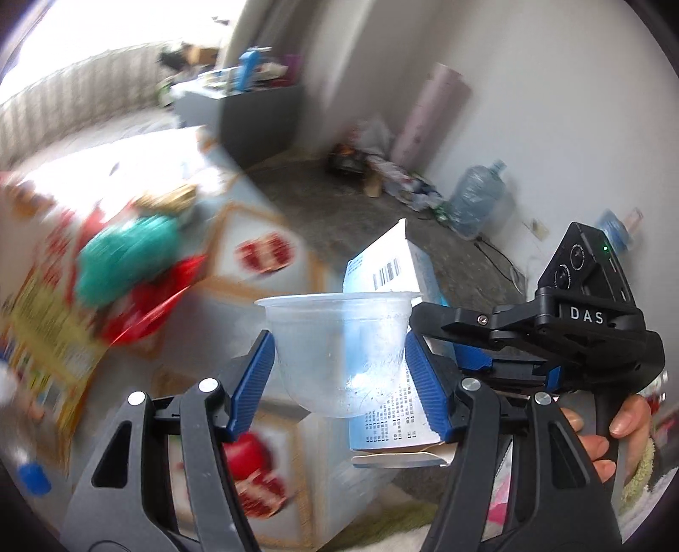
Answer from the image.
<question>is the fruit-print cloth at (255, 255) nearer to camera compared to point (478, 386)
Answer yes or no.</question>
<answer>no</answer>
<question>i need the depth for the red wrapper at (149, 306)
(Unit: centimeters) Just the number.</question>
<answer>15.8</answer>
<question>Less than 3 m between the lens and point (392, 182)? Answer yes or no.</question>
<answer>yes</answer>
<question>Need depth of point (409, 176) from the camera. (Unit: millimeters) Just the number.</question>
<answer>1406</answer>
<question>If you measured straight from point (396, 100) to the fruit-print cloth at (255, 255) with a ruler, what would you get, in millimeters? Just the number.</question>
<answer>1664</answer>
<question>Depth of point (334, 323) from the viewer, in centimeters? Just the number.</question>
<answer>9.7</answer>
